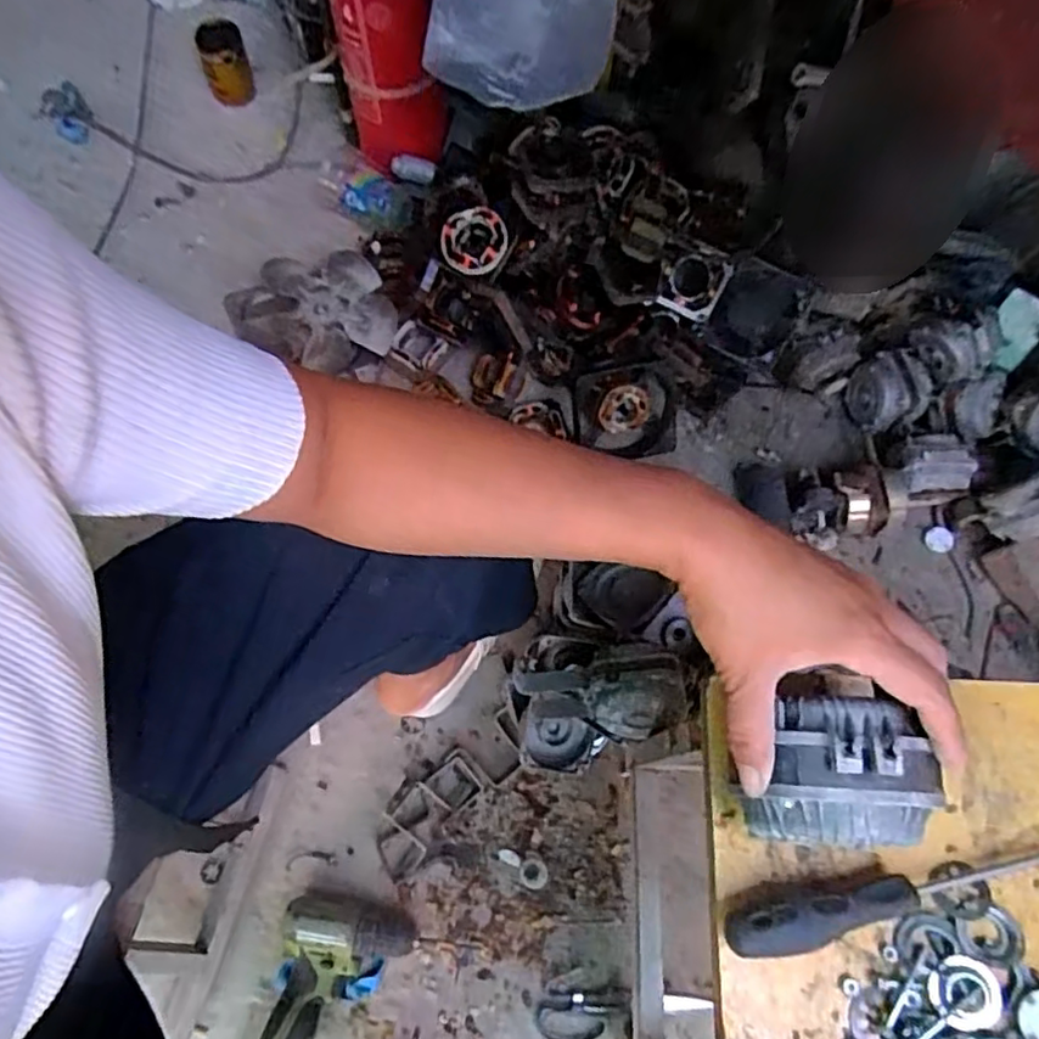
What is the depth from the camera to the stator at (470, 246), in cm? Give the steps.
Edge pixels: (474, 204), (474, 279)
Physical size parallel to the image plane ≈ 9.1 cm
Apparent size = 279 − 204 = 75 px
Focal length ≈ 730 px
Distance from the camera = focal length × physical size / apparent size = 730 × 9.1 / 75 = 88.6 cm
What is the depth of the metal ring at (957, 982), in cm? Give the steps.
Edge pixels: (966, 955), (967, 1035)
Physical size parallel to the image plane ≈ 4.1 cm
Apparent size = √((967 − 966)² + (1035 − 955)²) = 80 px
Distance from the camera = focal length × physical size / apparent size = 730 × 4.1 / 80 = 37.4 cm
